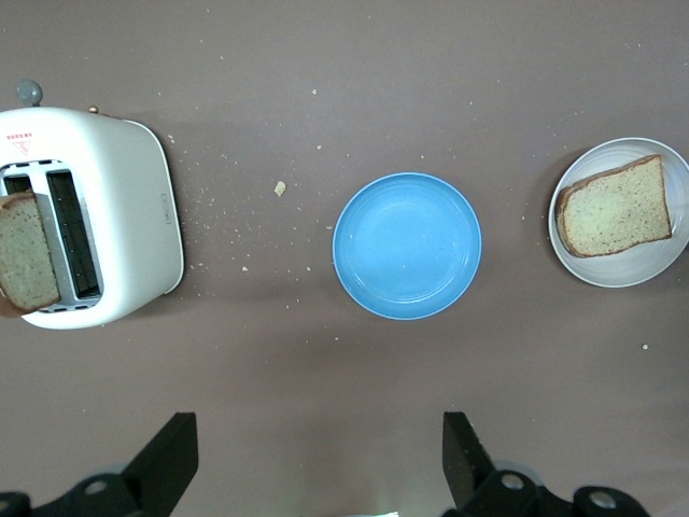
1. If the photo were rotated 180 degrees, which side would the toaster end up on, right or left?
right
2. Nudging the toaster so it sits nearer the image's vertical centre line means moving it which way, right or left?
right
